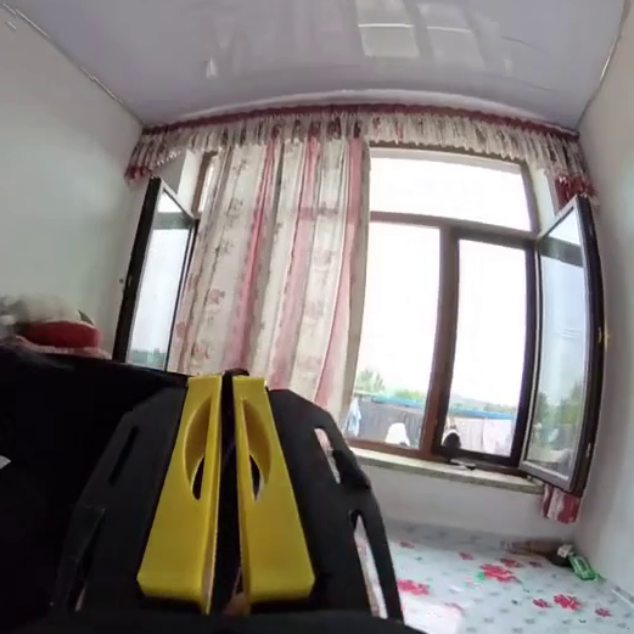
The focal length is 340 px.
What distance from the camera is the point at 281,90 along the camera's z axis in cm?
250.6

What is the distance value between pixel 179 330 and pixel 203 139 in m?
1.706

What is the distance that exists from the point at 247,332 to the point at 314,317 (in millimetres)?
532

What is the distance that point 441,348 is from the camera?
2.572 meters

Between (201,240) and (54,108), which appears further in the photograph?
(201,240)

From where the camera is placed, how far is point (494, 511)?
206.3cm

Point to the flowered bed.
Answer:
(503,616)

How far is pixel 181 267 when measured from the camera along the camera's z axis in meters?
2.950

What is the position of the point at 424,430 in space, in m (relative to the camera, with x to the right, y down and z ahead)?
(0.839, 0.802, 2.496)

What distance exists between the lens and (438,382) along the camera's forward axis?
2.538m

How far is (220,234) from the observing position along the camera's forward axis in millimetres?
2811

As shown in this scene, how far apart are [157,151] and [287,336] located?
6.724 feet

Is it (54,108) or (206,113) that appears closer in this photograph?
(54,108)

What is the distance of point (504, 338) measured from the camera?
2.521 metres

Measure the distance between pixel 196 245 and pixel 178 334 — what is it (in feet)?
2.614

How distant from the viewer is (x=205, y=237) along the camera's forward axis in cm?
284.6

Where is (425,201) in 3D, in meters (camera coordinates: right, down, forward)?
(0.875, -0.909, 2.683)
